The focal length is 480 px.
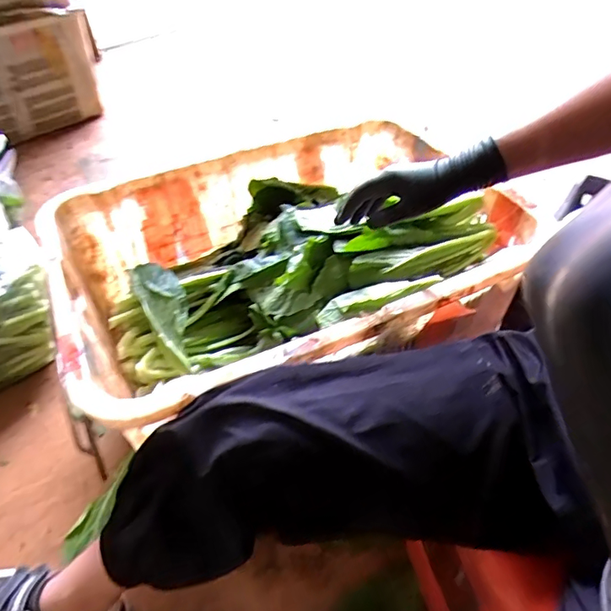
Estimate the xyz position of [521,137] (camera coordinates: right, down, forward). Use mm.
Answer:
(219, -170, 492)

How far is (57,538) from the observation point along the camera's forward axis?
0.773 m

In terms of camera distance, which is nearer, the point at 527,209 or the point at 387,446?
the point at 387,446

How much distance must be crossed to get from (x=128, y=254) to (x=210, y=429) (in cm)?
57.0

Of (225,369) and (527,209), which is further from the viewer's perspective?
(527,209)

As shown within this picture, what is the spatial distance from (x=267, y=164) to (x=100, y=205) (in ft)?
1.019

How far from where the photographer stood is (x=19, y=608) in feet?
2.023

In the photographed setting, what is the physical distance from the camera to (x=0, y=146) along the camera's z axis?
1091 mm

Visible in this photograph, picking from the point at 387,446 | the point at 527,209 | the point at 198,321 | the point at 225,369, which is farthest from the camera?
the point at 198,321

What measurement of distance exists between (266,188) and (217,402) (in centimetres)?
58.5

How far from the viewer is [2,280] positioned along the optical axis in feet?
2.986

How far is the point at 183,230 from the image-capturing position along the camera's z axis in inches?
37.09

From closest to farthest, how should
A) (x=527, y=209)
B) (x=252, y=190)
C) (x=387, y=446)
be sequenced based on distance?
(x=387, y=446), (x=527, y=209), (x=252, y=190)

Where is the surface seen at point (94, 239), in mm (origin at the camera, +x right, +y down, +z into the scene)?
(-378, -118, 865)

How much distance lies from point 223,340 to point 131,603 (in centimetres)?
40.6

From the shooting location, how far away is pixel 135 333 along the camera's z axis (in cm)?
79.8

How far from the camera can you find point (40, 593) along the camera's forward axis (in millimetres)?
620

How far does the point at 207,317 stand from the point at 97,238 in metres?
0.245

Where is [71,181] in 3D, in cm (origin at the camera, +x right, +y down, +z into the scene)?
(-84.7, -45.0, 175.1)

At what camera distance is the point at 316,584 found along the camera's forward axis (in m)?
0.704

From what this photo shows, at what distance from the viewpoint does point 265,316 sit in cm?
77.6

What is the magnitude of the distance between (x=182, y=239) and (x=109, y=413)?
1.715ft

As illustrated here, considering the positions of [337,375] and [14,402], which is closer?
[337,375]
